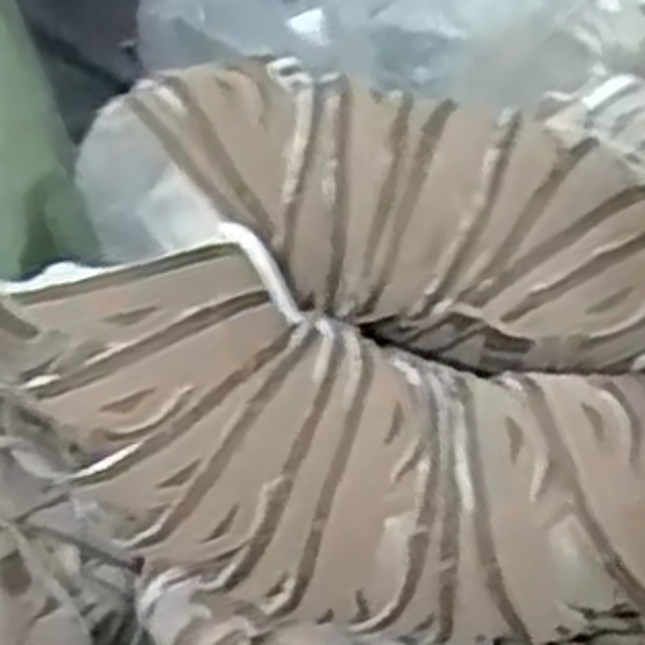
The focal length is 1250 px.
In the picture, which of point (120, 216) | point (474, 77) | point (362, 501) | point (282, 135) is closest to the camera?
point (362, 501)

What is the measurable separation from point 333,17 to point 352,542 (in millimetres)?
444

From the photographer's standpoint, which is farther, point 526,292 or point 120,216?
point 120,216

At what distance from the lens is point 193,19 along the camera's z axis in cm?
96.9

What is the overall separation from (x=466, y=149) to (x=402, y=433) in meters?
0.17

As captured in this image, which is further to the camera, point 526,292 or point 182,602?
point 182,602

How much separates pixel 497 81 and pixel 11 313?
0.46 meters

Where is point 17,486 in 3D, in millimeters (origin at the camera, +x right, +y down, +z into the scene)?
(-194, 105, 796)

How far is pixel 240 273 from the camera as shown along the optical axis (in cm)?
71.0

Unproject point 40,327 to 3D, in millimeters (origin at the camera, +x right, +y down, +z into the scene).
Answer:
(-154, 3, 690)

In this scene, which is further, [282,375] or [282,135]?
[282,135]

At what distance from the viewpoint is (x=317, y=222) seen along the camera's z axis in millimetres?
748

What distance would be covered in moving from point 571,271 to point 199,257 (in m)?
0.21

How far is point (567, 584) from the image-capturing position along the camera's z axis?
0.64 metres

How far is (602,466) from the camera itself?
2.035 ft

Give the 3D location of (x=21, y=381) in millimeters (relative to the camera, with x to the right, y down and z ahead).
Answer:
(-169, 34, 708)

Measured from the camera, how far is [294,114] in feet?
2.51

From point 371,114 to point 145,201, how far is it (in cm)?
20.6

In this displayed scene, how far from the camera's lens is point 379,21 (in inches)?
36.09

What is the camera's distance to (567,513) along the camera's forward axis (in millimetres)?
631

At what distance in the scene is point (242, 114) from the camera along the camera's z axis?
75.9cm

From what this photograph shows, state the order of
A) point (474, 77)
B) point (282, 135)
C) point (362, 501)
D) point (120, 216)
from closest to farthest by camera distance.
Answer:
1. point (362, 501)
2. point (282, 135)
3. point (120, 216)
4. point (474, 77)

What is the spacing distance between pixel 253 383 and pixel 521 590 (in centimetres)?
18.3
